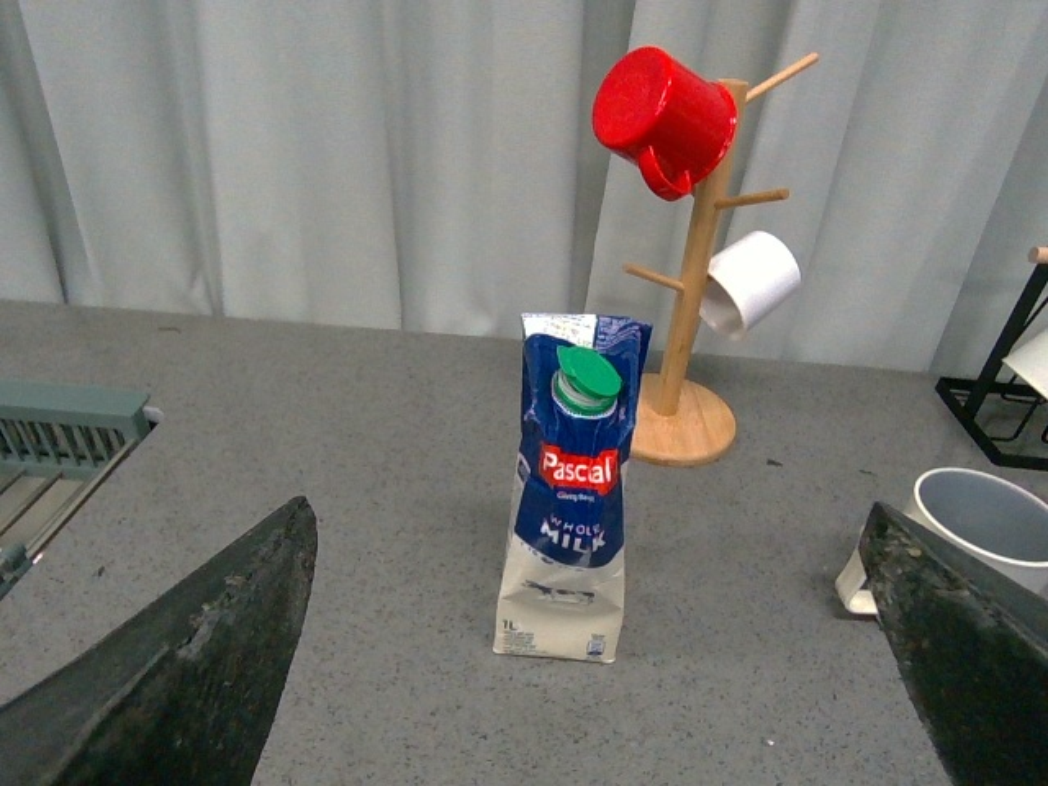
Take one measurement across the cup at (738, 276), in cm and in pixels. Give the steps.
Physical size ≈ 6.3 cm
Edge pixels: (719, 254), (770, 312)
Size in the image = sqrt((770 - 719)^2 + (312 - 254)^2) = 77 px
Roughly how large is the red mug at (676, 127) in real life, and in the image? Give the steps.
Physical size ≈ 9.2 cm
Edge pixels: (612, 68), (715, 164)
Size in the image = sqrt((715 - 612)^2 + (164 - 68)^2) = 141 px
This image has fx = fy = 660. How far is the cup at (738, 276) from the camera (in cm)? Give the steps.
Distance from the camera = focal length * physical size / size in the image = 660 * 6.3 / 77 = 54.0 cm
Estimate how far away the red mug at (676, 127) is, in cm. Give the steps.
Distance from the camera = focal length * physical size / size in the image = 660 * 9.2 / 141 = 43.1 cm
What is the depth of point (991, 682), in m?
0.075
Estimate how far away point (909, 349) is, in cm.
71.1
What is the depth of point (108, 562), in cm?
43.8
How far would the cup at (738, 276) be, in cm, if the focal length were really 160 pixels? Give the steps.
Distance from the camera = focal length * physical size / size in the image = 160 * 6.3 / 77 = 13.1 cm
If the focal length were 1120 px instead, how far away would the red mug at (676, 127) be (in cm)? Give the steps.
Distance from the camera = focal length * physical size / size in the image = 1120 * 9.2 / 141 = 73.1 cm
